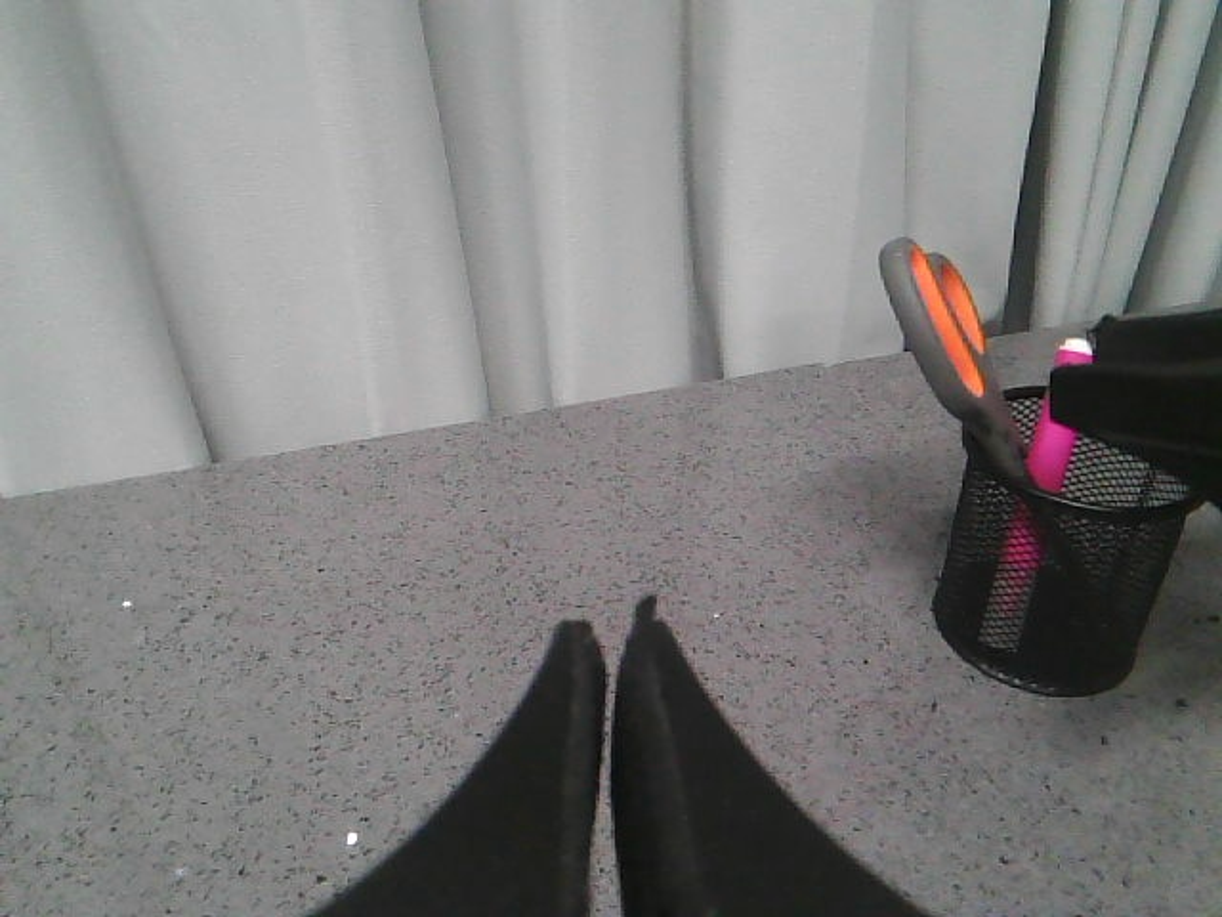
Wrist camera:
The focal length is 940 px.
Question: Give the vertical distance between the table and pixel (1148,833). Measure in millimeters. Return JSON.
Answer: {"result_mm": 0}

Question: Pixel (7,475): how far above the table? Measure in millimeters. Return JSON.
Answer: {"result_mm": 16}

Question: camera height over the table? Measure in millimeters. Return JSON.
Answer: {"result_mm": 301}

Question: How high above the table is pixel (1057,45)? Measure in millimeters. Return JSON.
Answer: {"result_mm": 181}

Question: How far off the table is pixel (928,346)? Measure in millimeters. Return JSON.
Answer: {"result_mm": 139}

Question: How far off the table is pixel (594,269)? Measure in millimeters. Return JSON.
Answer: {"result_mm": 87}

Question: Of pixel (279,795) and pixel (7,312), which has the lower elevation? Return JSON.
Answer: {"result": "pixel (279,795)"}

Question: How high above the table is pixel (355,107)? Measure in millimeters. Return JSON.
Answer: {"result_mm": 192}

